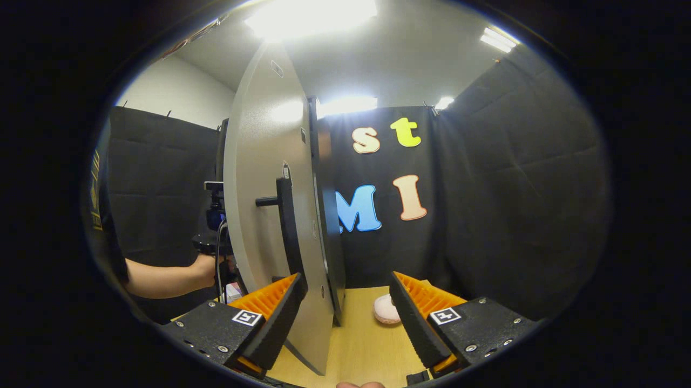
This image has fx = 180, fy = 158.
| est. distance the spot at pixel (x=349, y=229) to the spot at pixel (x=434, y=206) (millimeters) | 596 |
| the spot at pixel (x=488, y=163) camera depth (millimeters) | 682 |
| the spot at pixel (x=485, y=139) z-depth (millimeters) | 682 |
| the spot at pixel (x=488, y=163) to the spot at pixel (x=431, y=229) dist (millimeters) | 597 |
| the spot at pixel (x=431, y=229) distance from viewpoint (millimeters) | 1018 |
| 3D distance between the spot at pixel (x=338, y=162) and the spot at pixel (x=419, y=151) (millimeters) | 624 |
| sensor-to-spot at pixel (x=419, y=151) distance (millimeters) | 1188 |
| estimated depth of the spot at pixel (x=338, y=162) (millimeters) | 1242 |
